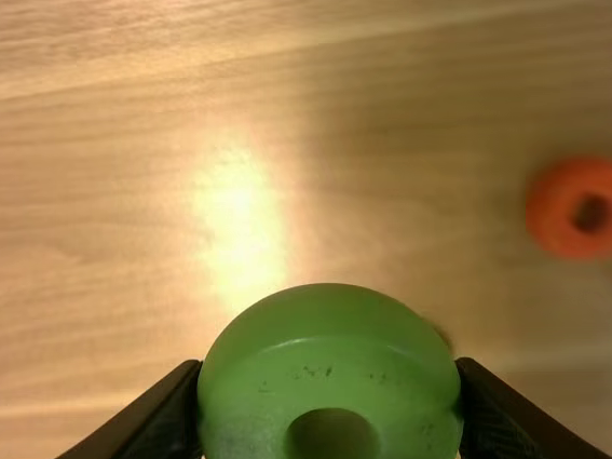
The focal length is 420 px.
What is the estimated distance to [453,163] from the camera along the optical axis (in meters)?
0.18

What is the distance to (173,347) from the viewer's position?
0.22 m

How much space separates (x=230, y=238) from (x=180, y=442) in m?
0.12

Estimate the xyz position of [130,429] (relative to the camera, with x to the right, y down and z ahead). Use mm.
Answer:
(-26, 30, 64)

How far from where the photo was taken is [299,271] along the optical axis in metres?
0.20

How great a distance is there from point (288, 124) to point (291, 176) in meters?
0.02

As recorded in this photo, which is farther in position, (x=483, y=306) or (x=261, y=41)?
(x=483, y=306)

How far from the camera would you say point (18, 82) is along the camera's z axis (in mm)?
178

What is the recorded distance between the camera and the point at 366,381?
7.2 centimetres

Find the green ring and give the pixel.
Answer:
[328,380]

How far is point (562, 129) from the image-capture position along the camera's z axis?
0.17 meters

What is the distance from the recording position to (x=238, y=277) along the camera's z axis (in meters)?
0.20

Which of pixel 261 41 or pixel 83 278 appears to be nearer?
pixel 261 41

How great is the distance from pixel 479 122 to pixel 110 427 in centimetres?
16.6

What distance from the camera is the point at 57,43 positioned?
17.2cm

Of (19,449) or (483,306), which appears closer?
(483,306)

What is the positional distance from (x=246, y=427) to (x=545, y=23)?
0.18 m

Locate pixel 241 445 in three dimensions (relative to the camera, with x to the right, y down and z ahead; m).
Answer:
(-0.012, 0.039, 0.077)
